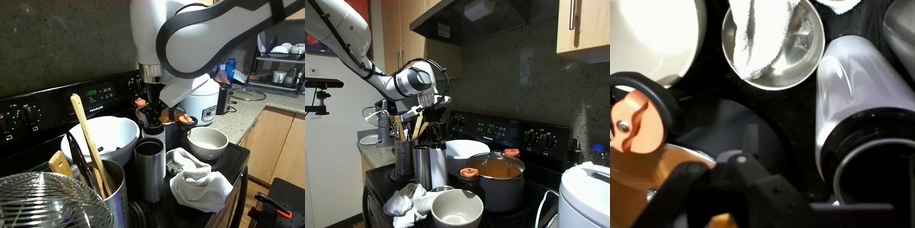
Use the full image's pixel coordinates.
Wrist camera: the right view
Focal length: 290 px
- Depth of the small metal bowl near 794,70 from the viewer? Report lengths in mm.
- 315 millimetres, roughly.
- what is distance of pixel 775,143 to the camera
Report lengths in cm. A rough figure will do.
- Roughly 36 centimetres.
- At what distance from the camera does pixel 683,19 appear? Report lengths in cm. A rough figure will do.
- Close to 34 centimetres.
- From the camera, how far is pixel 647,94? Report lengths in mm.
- Looks like 229 millimetres.
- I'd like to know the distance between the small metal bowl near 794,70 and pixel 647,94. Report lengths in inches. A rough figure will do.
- They're about 6 inches apart.
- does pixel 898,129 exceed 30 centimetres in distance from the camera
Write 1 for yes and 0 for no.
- 0
